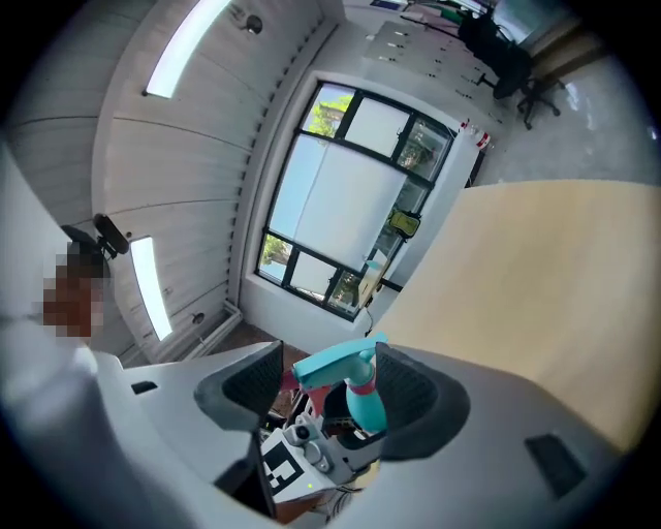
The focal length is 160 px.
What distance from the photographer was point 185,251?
4.886 ft

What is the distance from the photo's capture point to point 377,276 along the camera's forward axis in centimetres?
151.3

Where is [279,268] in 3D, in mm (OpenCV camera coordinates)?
(-916, 18, 2800)

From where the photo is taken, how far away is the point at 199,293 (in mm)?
1996

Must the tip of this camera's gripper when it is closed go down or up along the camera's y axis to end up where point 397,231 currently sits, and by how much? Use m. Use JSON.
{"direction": "up", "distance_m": 0.526}

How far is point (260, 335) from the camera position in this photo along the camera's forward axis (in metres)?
2.919

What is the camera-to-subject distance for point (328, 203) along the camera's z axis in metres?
2.223

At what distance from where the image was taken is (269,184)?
2.066 m

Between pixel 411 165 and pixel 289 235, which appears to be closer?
pixel 411 165

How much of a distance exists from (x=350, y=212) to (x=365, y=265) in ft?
2.768

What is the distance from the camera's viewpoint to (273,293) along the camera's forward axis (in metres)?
2.643

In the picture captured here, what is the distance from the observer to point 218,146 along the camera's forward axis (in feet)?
4.065

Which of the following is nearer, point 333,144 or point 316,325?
point 333,144

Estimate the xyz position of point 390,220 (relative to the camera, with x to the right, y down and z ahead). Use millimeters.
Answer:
(812, -613, 1936)

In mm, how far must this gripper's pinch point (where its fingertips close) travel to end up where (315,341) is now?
3070

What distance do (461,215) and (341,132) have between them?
2.119m

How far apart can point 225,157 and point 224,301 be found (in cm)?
250.7

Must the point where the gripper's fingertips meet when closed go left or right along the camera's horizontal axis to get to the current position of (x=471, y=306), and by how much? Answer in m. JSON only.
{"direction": "right", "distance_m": 0.398}

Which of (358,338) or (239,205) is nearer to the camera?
(239,205)

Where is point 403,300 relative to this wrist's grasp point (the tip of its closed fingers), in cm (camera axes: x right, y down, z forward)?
(38.1, 11.4, 63.1)

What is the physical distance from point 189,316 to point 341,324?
8.142 ft

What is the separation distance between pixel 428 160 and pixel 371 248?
1553 mm

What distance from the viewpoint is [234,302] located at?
2.807 meters

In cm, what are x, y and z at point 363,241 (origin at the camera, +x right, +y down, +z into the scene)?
(51.2, -39.2, 232.1)

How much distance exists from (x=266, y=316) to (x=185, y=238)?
2000 millimetres
